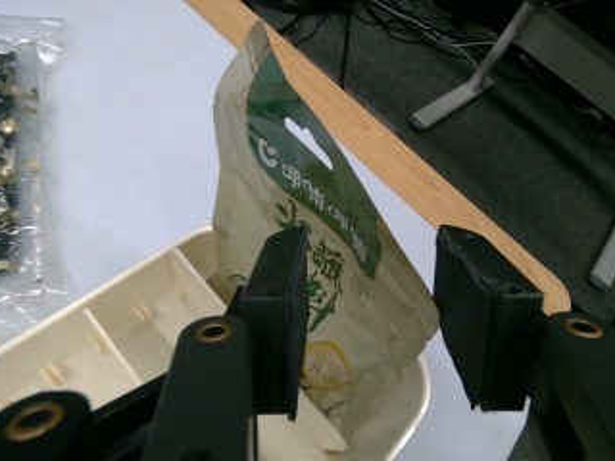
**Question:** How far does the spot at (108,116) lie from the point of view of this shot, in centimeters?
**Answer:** 32.0 cm

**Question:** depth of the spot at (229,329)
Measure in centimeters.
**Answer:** 6.8 cm

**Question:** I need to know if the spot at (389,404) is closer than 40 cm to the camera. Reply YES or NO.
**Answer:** YES

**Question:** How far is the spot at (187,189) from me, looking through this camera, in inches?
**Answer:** 12.0 in

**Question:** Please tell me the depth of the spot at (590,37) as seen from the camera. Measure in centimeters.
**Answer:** 127.7 cm

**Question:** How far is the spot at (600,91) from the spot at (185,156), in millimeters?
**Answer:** 1498 mm

